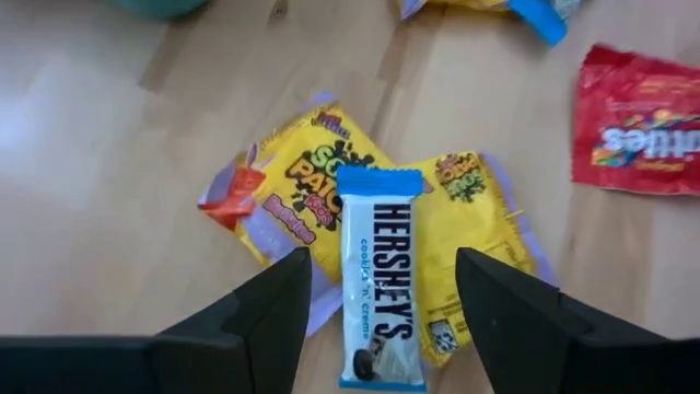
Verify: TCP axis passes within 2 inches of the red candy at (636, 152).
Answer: no
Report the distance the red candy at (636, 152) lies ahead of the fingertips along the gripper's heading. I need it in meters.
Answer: Approx. 0.073 meters.
